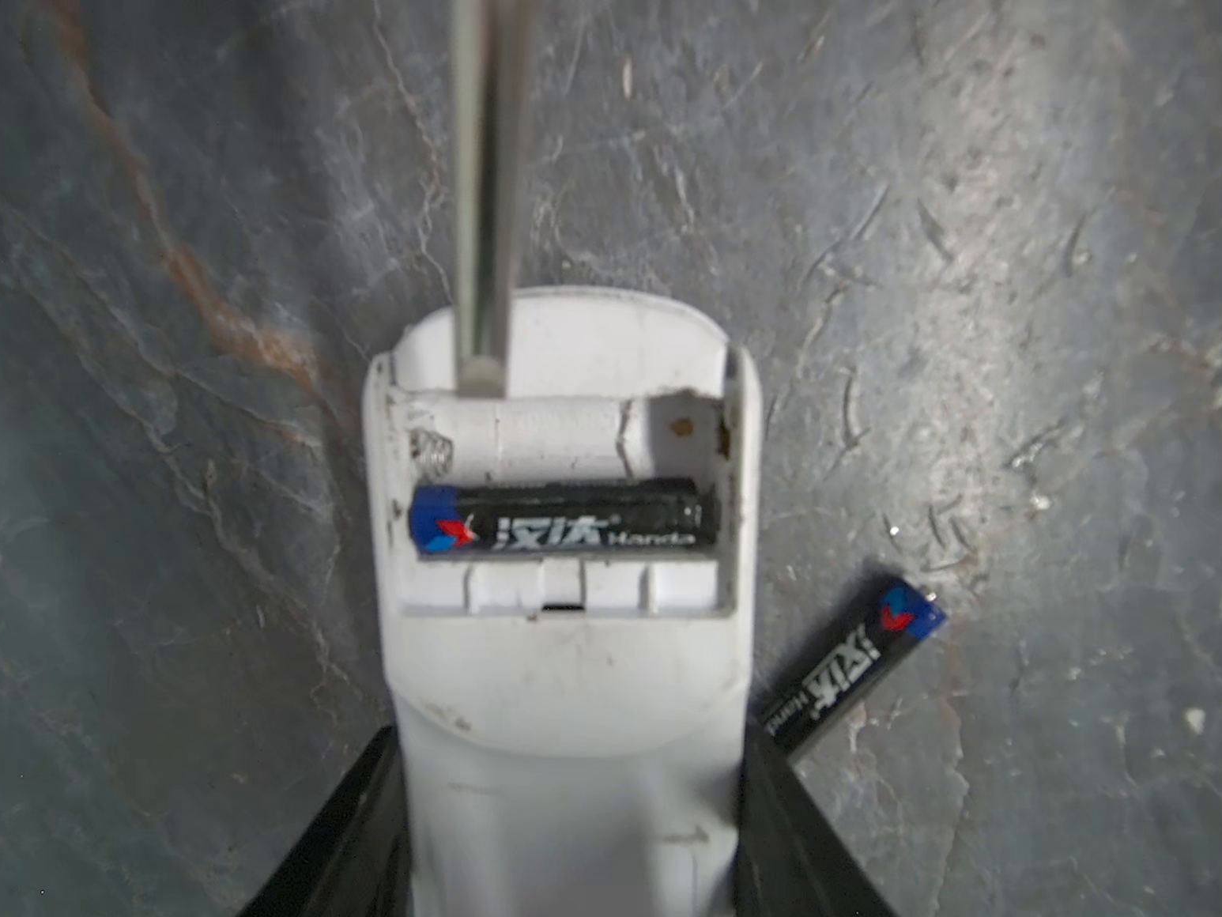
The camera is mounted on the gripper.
How long is the battery at [648, 515] in reality? Give it in mm.
~45 mm

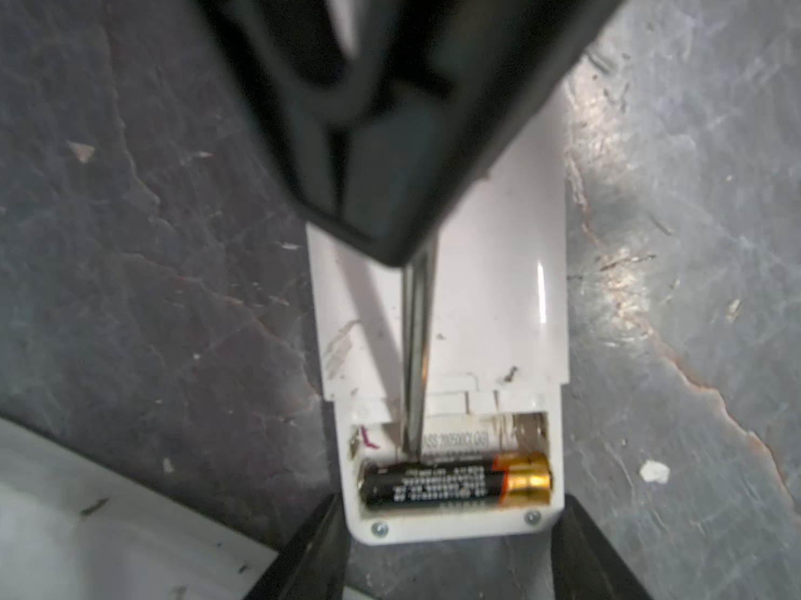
How long is the black-and-gold battery in reality? Give it in mm.
~44 mm

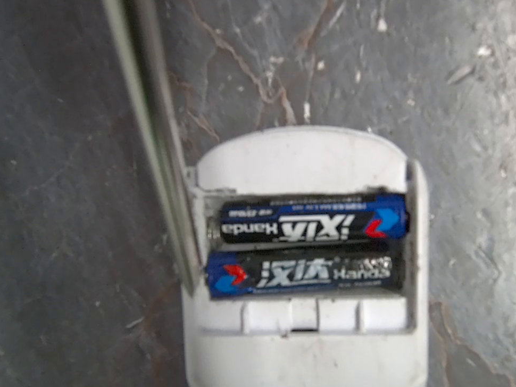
How long is the dark blue-purple battery at [330, 218] in reality? Give it in mm.
~42 mm

